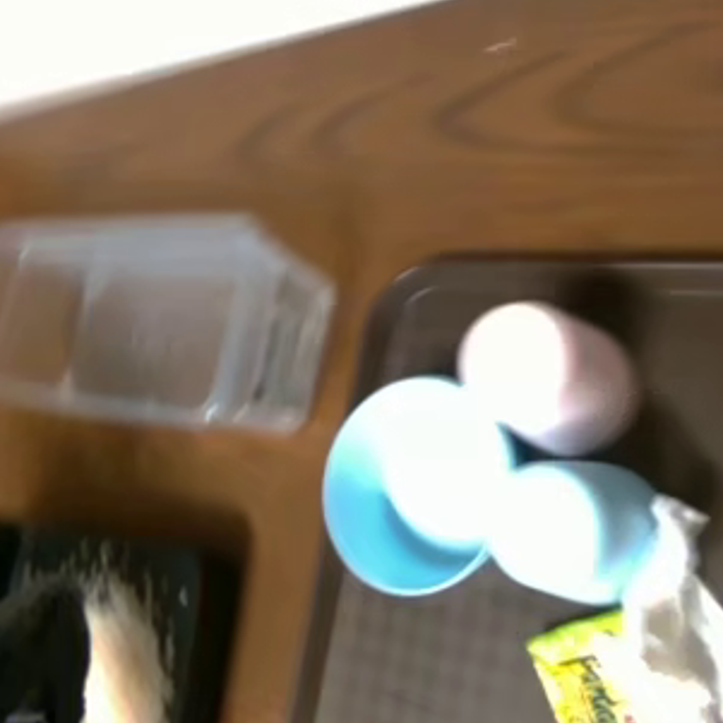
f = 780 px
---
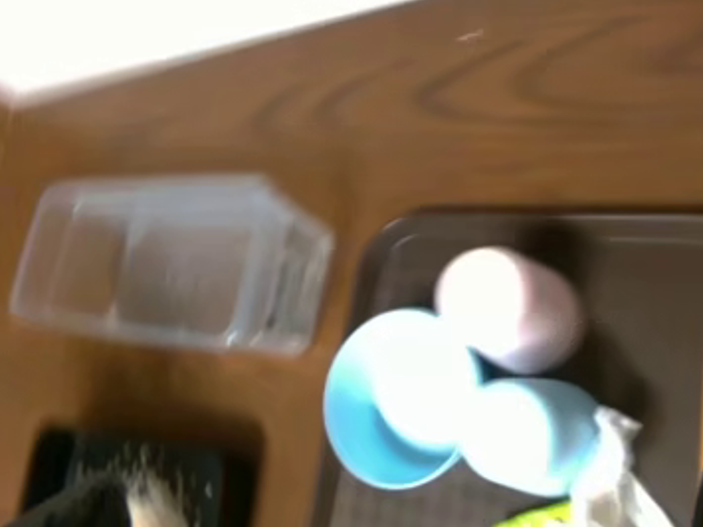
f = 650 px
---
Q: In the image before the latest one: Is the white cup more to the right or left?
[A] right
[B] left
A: [A]
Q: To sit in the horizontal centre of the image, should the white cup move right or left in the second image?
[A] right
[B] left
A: [B]
